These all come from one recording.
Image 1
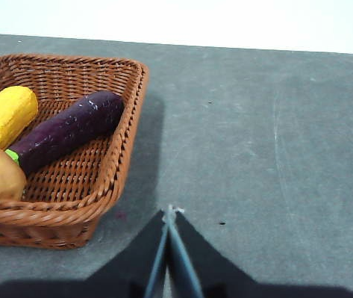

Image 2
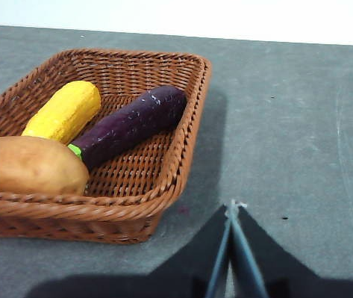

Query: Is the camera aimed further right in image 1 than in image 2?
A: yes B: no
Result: A
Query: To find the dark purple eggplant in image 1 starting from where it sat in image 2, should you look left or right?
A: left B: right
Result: A
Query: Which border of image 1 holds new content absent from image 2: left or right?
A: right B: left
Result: A
